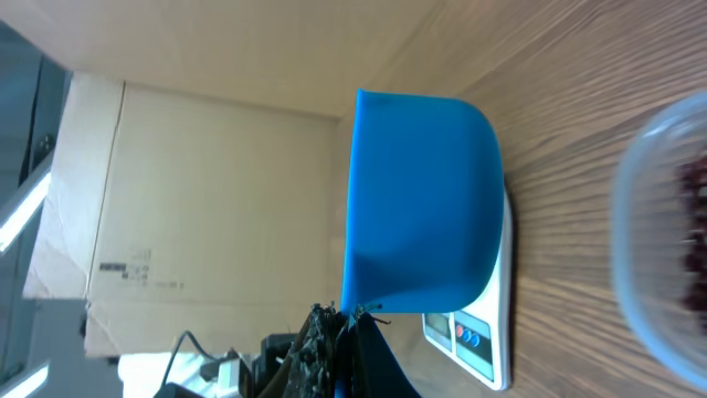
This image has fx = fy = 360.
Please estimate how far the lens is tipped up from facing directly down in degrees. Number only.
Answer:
75
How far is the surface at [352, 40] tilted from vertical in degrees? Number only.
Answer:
1
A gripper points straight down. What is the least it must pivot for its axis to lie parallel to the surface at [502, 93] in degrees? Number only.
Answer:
90
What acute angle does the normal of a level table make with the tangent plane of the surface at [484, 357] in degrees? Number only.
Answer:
82
